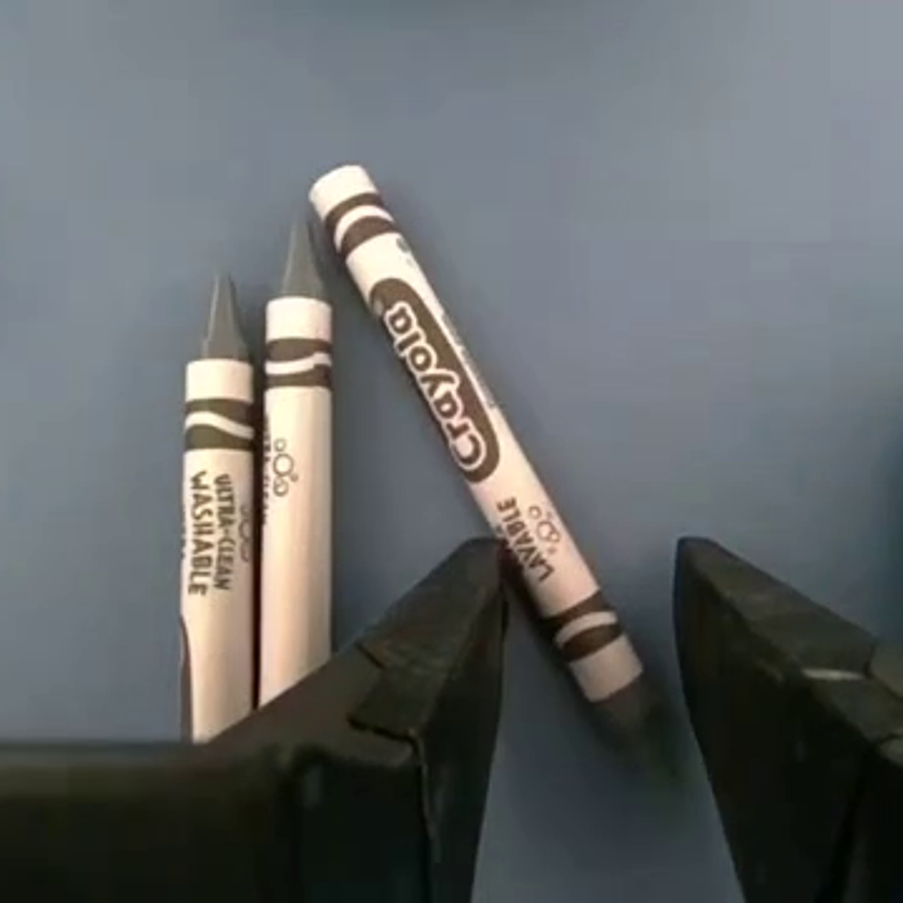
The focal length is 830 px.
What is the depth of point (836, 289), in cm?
12.1
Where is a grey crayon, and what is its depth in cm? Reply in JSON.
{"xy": [462, 427], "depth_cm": 10.6}
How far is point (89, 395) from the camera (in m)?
0.105
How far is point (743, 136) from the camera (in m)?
0.122
